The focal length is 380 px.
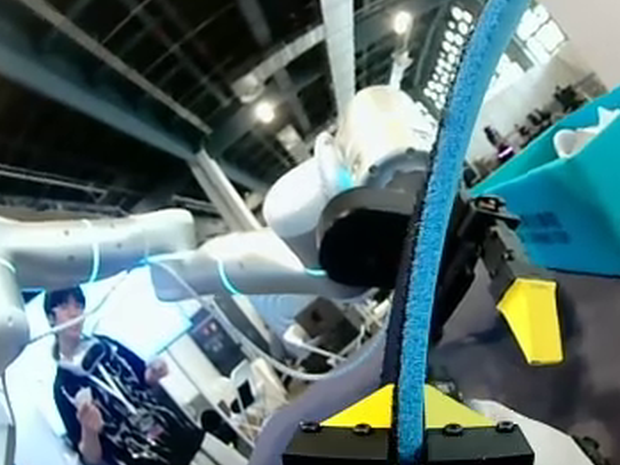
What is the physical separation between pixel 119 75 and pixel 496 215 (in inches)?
210.37

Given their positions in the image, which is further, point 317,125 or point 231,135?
point 317,125

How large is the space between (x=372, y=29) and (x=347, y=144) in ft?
23.110

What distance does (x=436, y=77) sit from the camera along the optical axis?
289.37 inches

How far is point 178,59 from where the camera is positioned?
15.613 feet

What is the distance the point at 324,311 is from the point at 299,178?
2.351 m

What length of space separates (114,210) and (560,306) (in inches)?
272.69

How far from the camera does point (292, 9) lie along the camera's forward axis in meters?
5.085

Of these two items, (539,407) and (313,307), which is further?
(313,307)

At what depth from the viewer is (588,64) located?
4346mm

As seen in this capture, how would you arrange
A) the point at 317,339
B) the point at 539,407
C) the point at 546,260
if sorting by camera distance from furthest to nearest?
the point at 317,339 > the point at 546,260 > the point at 539,407

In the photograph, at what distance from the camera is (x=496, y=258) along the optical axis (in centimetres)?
17.1

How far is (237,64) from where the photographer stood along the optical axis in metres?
5.653

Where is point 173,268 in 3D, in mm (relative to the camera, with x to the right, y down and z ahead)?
(-245, 60, 629)

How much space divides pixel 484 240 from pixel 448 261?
3.6 centimetres

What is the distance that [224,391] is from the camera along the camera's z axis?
358.4 cm

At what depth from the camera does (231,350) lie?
4.685 meters

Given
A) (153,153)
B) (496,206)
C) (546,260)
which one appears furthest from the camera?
(153,153)

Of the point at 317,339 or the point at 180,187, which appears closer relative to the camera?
the point at 317,339

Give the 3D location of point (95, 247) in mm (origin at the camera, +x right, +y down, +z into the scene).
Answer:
(-343, 18, 519)

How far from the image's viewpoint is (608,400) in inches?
7.03

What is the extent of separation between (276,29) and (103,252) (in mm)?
5784

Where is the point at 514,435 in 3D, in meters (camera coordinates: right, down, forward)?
(0.044, 0.048, 0.067)
